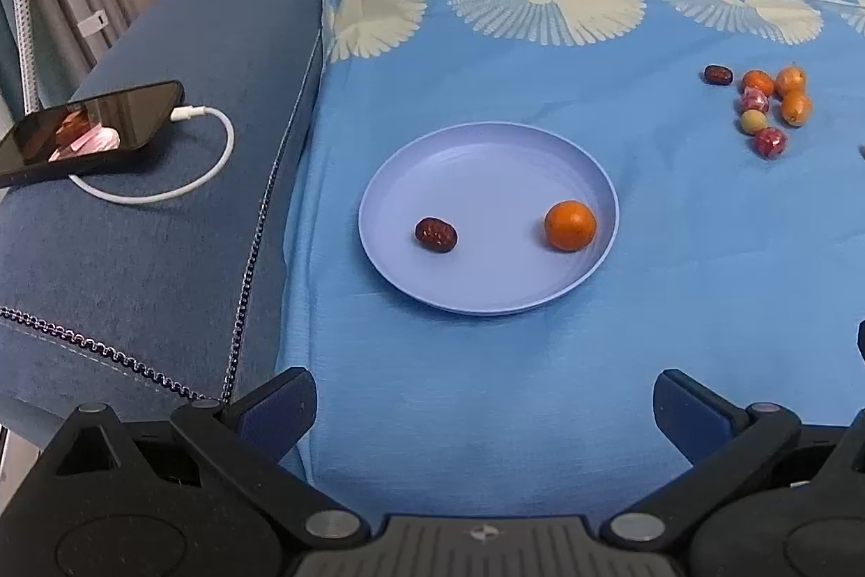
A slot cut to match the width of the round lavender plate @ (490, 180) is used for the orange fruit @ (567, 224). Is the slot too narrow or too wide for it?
too wide

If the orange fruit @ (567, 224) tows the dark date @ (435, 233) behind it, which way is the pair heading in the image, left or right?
right

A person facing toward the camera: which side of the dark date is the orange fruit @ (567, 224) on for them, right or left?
left

